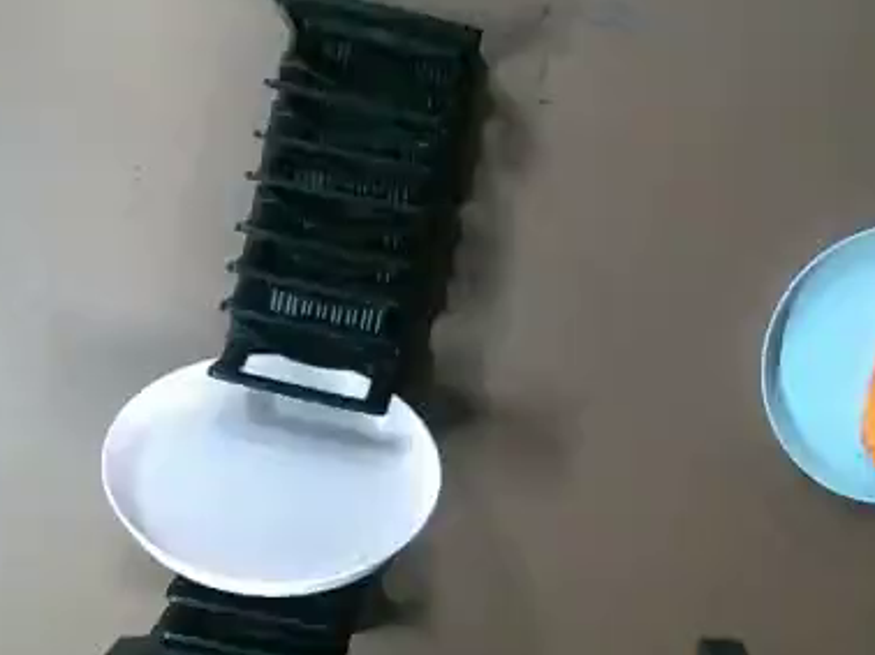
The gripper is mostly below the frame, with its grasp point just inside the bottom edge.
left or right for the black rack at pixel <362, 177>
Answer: left
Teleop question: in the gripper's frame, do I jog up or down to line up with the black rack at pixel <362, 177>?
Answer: up
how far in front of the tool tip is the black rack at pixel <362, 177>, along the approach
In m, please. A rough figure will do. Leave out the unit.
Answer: 0.40
